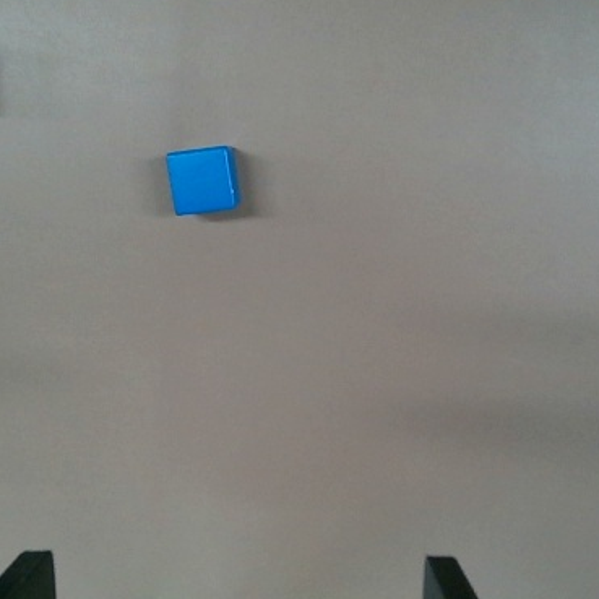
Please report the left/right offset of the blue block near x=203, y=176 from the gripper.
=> Left: 0.053 m.
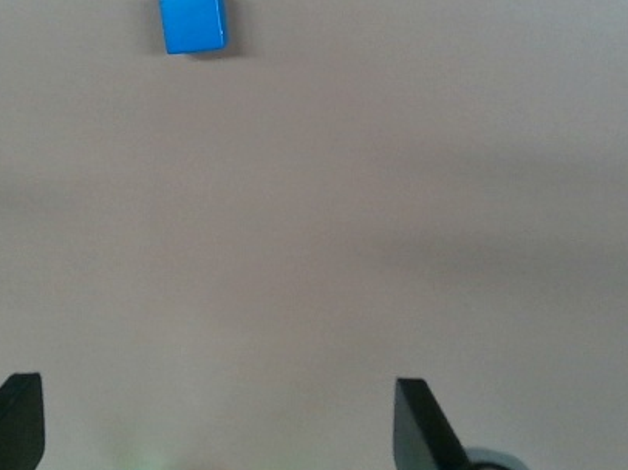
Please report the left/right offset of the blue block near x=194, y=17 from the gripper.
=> Left: 0.046 m.
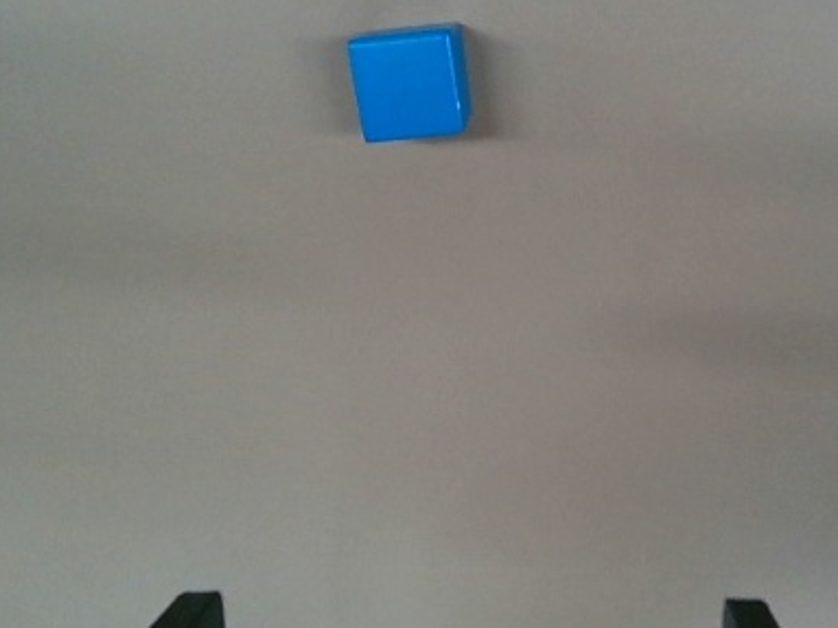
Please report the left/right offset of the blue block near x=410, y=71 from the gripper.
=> Left: 0.048 m.
